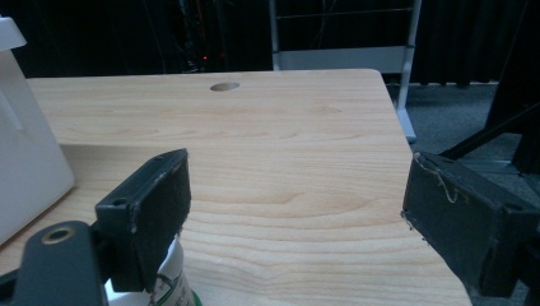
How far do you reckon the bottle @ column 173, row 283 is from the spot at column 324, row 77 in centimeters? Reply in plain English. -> Roughly 42.8 cm in a straight line.
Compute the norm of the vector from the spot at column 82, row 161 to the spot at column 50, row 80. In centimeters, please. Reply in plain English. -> My estimate is 46.4 cm.
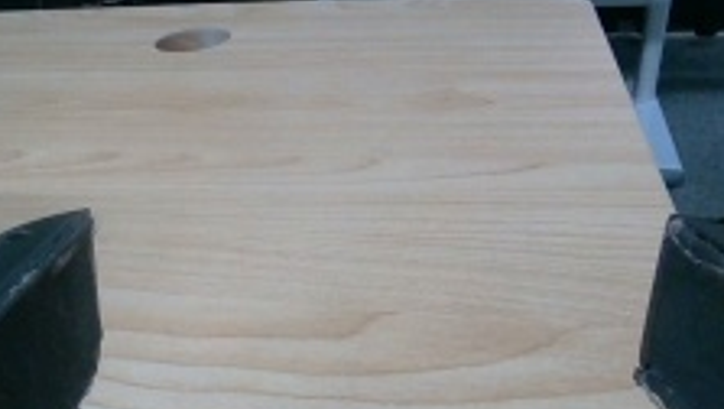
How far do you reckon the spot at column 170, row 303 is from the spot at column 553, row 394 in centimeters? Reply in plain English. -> Roughly 11.8 cm in a straight line.
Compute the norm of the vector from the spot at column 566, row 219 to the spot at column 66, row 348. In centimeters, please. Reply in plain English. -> My estimate is 20.3 cm.
